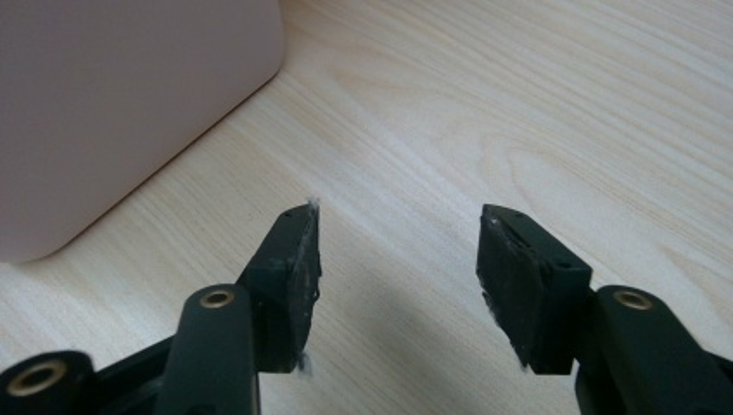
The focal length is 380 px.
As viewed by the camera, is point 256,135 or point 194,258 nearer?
point 194,258

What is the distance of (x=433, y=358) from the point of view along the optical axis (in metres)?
0.13

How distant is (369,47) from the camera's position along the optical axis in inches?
7.48

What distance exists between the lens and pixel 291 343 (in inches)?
2.89

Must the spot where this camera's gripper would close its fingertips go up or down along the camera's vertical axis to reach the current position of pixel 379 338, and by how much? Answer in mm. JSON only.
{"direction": "down", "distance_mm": 39}

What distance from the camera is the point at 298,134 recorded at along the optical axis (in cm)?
16.7

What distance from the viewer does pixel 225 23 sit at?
139mm

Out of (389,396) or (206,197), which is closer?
(389,396)

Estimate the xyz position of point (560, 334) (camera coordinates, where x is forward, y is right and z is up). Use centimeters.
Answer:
(7.2, 3.7, -2.4)

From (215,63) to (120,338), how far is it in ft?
0.35

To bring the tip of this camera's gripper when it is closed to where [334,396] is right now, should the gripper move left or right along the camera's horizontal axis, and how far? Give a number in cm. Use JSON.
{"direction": "left", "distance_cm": 1.9}

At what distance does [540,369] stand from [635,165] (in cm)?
13.3

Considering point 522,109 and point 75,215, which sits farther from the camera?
point 522,109

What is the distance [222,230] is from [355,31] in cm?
12.2

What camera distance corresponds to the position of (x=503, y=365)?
0.421 ft

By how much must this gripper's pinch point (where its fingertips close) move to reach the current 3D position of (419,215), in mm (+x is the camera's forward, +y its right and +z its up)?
(39, 13, 3)

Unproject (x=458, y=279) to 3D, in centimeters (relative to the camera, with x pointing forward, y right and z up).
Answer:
(14.1, 3.5, -2.7)

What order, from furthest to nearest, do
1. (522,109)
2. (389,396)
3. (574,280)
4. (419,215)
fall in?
(522,109)
(419,215)
(389,396)
(574,280)

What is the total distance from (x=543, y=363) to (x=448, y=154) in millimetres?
105

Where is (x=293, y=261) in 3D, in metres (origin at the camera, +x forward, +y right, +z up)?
(0.074, -0.014, -0.011)

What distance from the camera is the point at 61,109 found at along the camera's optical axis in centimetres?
11.1

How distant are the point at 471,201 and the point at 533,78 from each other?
0.255ft

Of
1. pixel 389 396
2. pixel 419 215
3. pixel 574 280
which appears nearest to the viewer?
pixel 574 280

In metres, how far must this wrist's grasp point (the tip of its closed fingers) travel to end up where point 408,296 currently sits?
0.04

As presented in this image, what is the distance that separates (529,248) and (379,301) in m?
0.07

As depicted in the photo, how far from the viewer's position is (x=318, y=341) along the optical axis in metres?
0.13

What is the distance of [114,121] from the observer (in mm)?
127
